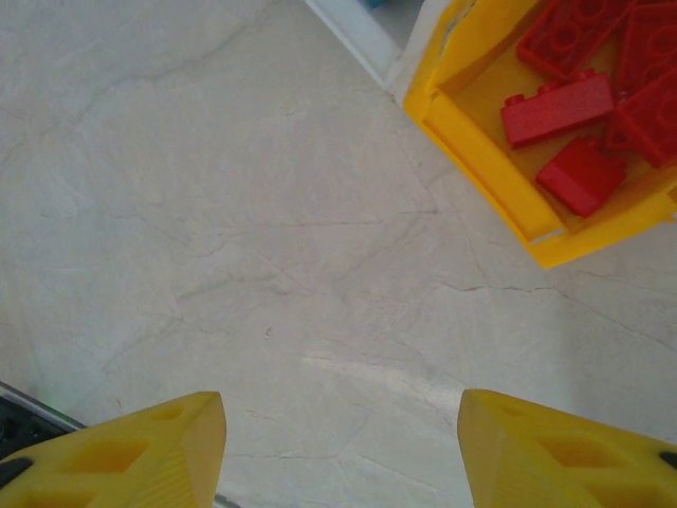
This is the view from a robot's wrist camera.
3D dist the yellow container at pixel (481, 175) to the point at (279, 17) = 190 mm
estimated depth of the point at (593, 312) = 235 mm
true distance the point at (542, 330) to the desk at pixel (212, 212) = 254 mm
distance the point at (505, 485) to the point at (593, 312) = 204 mm
distance camera to the desk at pixel (212, 212) = 338 mm
closer to camera (the point at (156, 493) vs the yellow container at pixel (481, 175)) = the point at (156, 493)
